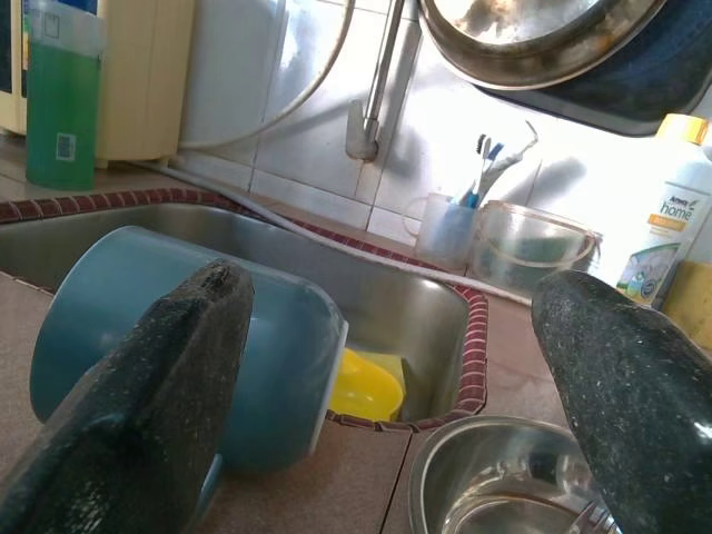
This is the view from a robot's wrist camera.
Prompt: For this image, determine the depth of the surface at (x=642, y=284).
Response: 467mm

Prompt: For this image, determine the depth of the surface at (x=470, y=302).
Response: 481mm

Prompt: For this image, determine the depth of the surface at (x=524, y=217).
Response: 465mm

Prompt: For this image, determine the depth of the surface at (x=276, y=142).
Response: 646mm

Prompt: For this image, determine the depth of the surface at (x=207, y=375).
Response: 74mm

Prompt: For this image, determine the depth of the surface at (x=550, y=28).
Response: 444mm

